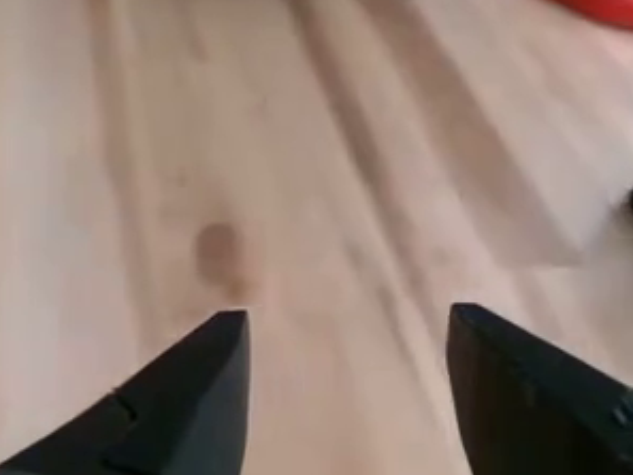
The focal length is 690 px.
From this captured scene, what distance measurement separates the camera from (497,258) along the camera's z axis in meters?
0.271

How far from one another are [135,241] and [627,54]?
14.14 inches

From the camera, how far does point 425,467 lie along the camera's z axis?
7.82 inches

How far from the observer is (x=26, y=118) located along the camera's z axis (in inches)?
9.37

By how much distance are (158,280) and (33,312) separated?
0.125 feet

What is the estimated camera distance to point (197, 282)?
21.7cm

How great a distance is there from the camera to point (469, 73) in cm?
36.1

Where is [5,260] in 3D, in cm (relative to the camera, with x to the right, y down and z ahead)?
(-9.1, 0.7, 19.8)

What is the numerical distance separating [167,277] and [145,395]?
0.143 metres

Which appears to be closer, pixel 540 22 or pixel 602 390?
pixel 602 390

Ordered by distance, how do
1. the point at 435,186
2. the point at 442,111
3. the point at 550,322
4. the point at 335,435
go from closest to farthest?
the point at 335,435 → the point at 550,322 → the point at 435,186 → the point at 442,111

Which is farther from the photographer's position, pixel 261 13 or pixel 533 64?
pixel 533 64

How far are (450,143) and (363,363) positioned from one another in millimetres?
134

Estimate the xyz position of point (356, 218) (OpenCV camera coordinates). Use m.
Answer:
(0.015, -0.007, 0.260)

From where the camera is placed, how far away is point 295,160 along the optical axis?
0.270m

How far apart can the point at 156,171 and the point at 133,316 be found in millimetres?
62

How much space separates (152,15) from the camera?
0.990ft

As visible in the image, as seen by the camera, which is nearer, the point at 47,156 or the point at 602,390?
the point at 602,390

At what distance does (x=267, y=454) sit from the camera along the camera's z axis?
0.185 meters

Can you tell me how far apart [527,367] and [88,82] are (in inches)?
8.79

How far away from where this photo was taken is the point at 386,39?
35.5 centimetres

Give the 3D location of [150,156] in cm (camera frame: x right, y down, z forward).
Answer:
(-6.0, -2.9, 24.6)

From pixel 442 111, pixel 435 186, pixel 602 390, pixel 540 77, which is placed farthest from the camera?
pixel 540 77
